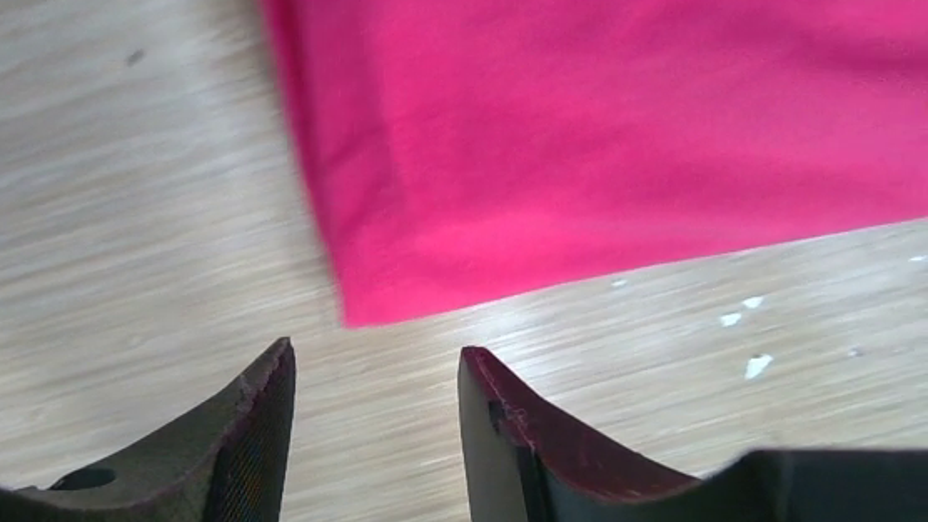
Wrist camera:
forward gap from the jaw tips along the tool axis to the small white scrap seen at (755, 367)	6.6 cm
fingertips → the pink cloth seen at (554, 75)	8.7 cm
